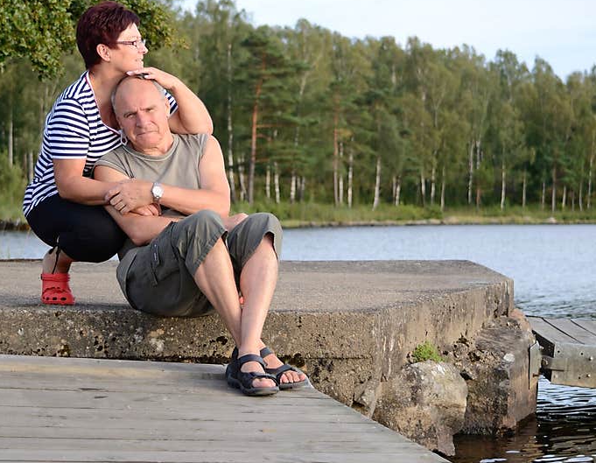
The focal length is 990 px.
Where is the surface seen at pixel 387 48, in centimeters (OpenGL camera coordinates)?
(674, 1380, -7525)

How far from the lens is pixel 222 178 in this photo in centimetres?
427

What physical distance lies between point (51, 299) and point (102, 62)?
1141mm

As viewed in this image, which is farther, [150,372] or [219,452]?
[150,372]

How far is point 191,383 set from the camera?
12.1 feet

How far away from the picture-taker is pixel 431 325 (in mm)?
5455

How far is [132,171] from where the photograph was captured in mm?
4218

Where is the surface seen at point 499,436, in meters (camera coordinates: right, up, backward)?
(1.20, -1.22, -5.90)

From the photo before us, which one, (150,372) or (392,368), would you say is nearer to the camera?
(150,372)

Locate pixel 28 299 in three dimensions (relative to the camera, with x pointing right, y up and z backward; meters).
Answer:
(-1.34, -0.34, -4.94)

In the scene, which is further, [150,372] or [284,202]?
[284,202]

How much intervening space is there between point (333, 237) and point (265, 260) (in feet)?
130

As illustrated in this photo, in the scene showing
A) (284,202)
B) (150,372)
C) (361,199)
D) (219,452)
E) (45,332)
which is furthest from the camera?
(361,199)

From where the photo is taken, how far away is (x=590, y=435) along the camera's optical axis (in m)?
6.25

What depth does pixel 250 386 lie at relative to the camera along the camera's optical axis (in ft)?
11.3

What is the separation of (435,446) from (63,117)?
8.41 ft

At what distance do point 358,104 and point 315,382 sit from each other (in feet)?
201

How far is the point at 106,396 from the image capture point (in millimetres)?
3409

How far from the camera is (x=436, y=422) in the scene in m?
5.23

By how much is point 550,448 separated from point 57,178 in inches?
131

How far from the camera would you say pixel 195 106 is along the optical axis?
4.27m

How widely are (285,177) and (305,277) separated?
2163 inches

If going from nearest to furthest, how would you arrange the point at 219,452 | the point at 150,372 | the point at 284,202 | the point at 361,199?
the point at 219,452 → the point at 150,372 → the point at 284,202 → the point at 361,199
